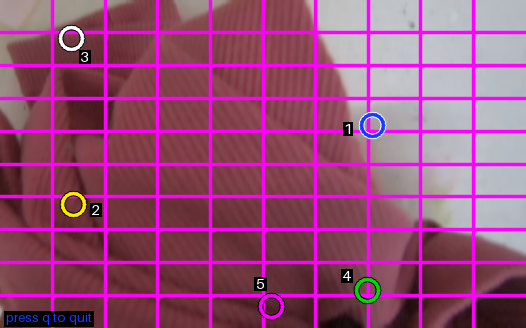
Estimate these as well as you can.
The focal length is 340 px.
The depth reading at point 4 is 0.085 metres.
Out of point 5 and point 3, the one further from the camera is point 3.
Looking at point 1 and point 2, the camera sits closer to point 2.
